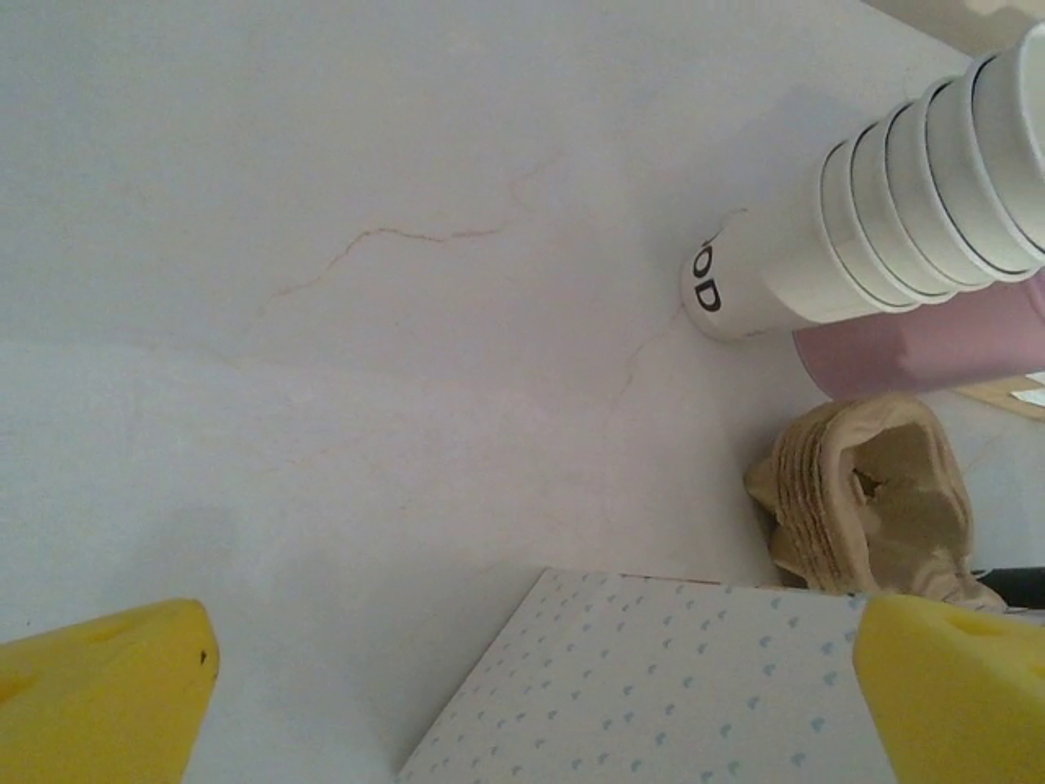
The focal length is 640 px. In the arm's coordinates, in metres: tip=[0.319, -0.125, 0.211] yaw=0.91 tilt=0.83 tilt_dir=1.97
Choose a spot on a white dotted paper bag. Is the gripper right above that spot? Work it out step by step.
White dotted paper bag: at (702, 686)
Going straight down, the gripper lands at: (310, 585)
Error right in the image ≈ 0.082 m
Error up in the image ≈ -0.025 m
Image right, in the arm's axes = (cos(yaw), sin(yaw)) = (cos(0.91), sin(0.91)) = (0.614, 0.790)
Image up, in the arm's axes = (-sin(yaw), cos(yaw)) = (-0.790, 0.614)
Move = error right * image right + error up * image up = 0.082 * (0.614, 0.790) + (-0.025) * (-0.790, 0.614) = (0.070, 0.049) m
New position = tip + move = (0.319, -0.125) + (0.070, 0.049) = (0.389, -0.076) m
Length of the move = sqrt(0.070^2 + 0.049^2) = 0.085 m
Lined up (within 0.02 m)? 0.085 >= 0.02, so no
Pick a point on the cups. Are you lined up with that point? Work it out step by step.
Cups: at (915, 196)
Going straight down, the gripper lands at: (310, 585)
Error right in the image ≈ 0.191 m
Error up in the image ≈ 0.144 m
Image right, in the arm's axes = (cos(yaw), sin(yaw)) = (cos(0.91), sin(0.91)) = (0.614, 0.790)
Image up, in the arm's axes = (-sin(yaw), cos(yaw)) = (-0.790, 0.614)
Move = error right * image right + error up * image up = 0.191 * (0.614, 0.790) + 0.144 * (-0.790, 0.614) = (0.004, 0.239) m
New position = tip + move = (0.319, -0.125) + (0.004, 0.239) = (0.323, 0.114) m
Length of the move = sqrt(0.004^2 + 0.239^2) = 0.239 m
Lined up (within 0.02 m)? 0.239 >= 0.02, so no
